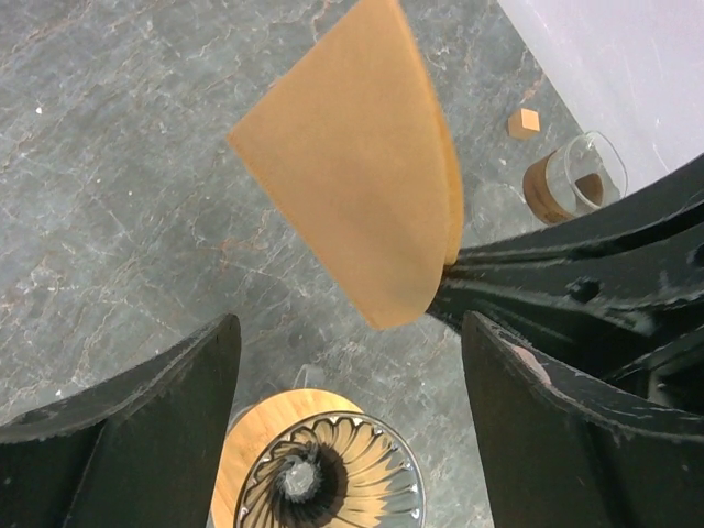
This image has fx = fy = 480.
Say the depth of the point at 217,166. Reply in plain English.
It's about 43.1 cm away.
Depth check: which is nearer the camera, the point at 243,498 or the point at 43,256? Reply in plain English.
The point at 243,498, by the look of it.
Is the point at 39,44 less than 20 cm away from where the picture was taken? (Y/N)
N.
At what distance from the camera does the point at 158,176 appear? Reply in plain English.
Depth: 41.1 cm.
